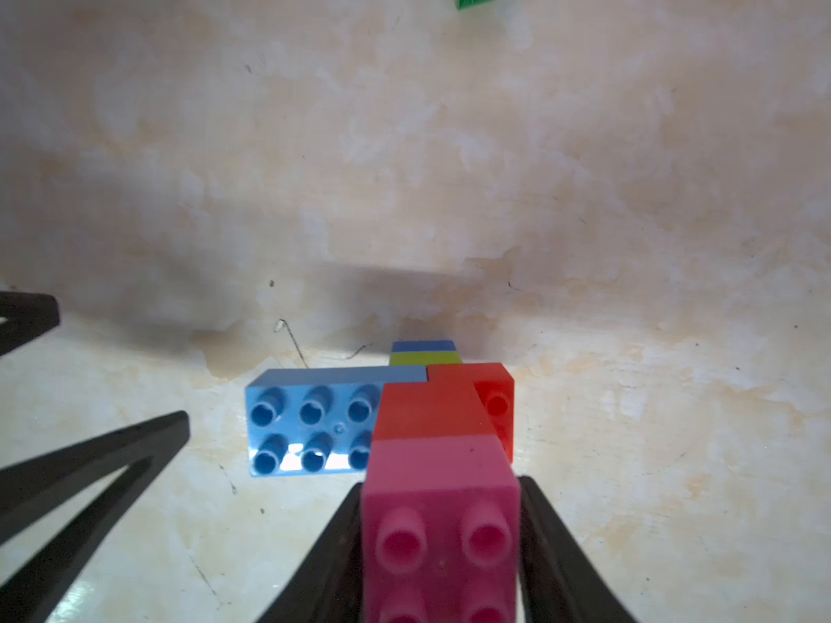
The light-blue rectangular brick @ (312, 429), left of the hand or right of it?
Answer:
Left.
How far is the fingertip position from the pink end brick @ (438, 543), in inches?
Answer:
About 0.8 in.
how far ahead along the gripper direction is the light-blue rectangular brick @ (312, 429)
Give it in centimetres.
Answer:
About 3.3 cm.
